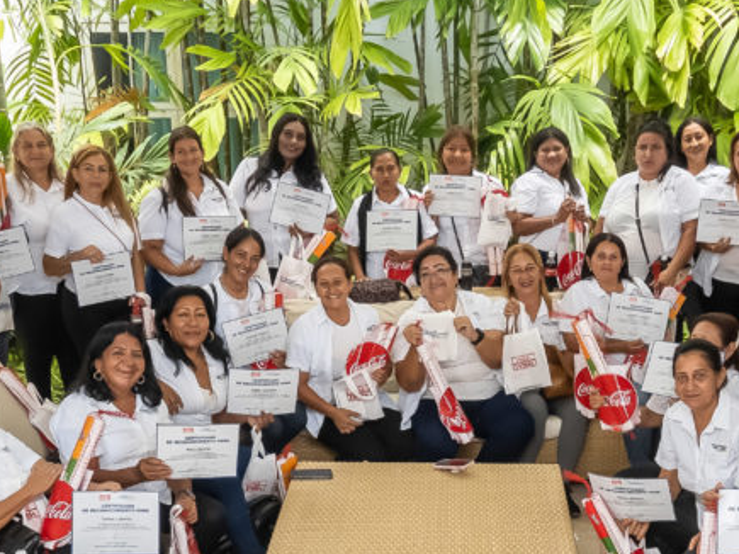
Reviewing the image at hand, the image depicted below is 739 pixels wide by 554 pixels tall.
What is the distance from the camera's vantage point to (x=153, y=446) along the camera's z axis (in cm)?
355

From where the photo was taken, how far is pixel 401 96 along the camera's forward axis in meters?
7.18

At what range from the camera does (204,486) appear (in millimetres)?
3882

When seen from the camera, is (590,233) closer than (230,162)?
Yes

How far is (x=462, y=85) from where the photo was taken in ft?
23.1

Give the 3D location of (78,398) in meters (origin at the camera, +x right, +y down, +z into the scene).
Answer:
(-0.90, 0.38, 3.53)

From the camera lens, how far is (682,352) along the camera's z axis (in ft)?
10.7

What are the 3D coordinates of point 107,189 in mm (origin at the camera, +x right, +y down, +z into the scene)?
(-1046, -342, 4632)

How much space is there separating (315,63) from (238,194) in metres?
1.18

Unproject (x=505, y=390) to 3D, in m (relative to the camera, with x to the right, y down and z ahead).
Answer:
(0.53, 0.44, 4.37)

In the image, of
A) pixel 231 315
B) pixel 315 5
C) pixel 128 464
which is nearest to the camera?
pixel 128 464

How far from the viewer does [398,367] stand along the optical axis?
4.32 metres

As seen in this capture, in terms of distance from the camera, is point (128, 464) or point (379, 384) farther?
point (379, 384)

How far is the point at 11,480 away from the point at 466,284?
2.57 meters

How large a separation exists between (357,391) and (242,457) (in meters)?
0.50

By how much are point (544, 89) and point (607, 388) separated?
7.33 ft

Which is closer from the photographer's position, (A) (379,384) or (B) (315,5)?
(A) (379,384)

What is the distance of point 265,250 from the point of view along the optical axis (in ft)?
17.0

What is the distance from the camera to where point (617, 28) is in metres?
5.51

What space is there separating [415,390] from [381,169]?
1.10 meters

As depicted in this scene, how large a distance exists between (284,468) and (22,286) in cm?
146

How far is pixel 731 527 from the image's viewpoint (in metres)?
2.84

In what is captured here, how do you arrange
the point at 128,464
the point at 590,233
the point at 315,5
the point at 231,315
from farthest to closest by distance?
the point at 315,5 → the point at 590,233 → the point at 231,315 → the point at 128,464
